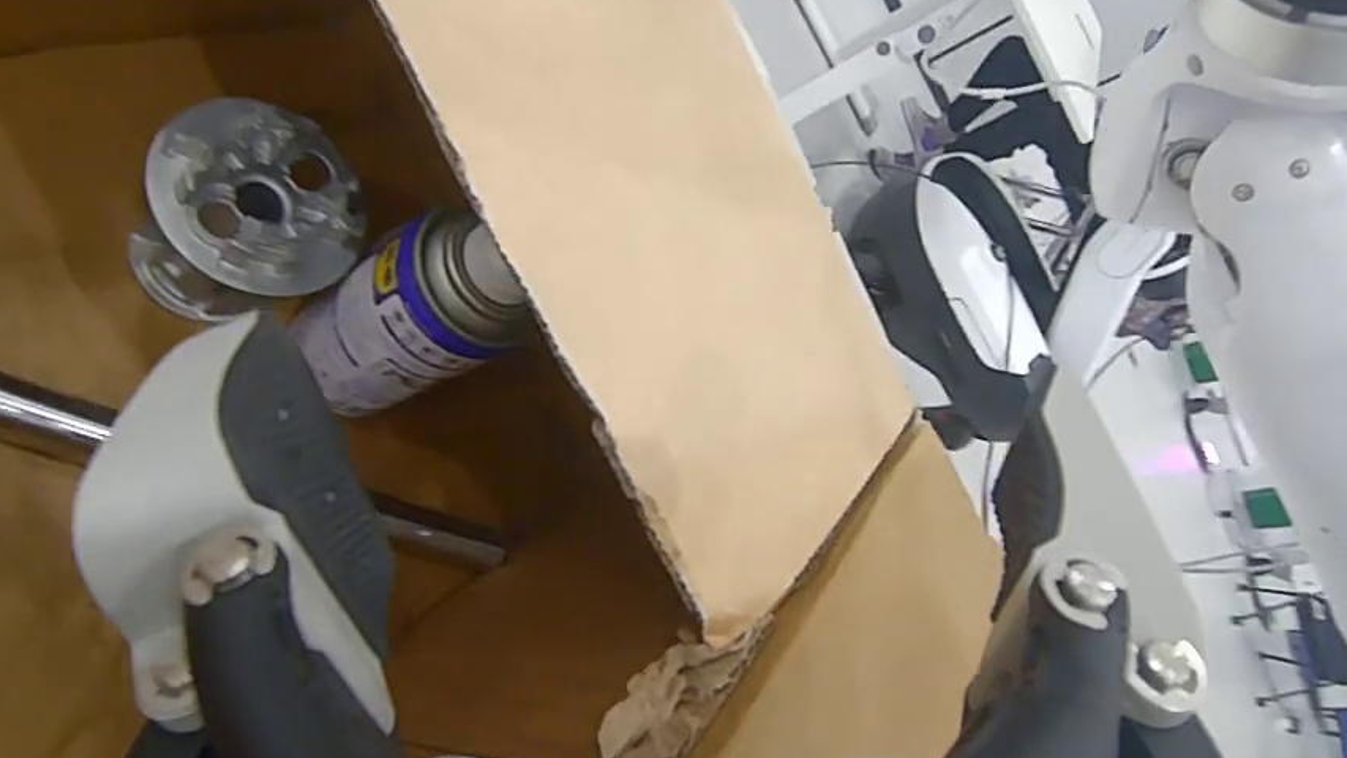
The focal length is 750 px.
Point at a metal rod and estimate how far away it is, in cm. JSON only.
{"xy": [2, 417], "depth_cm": 18.6}
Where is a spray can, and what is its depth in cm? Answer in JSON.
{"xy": [431, 307], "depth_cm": 19.7}
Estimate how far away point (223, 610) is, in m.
0.070
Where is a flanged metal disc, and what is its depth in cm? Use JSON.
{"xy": [255, 196], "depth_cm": 20.7}
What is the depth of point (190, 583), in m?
0.072
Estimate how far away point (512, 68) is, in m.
0.159
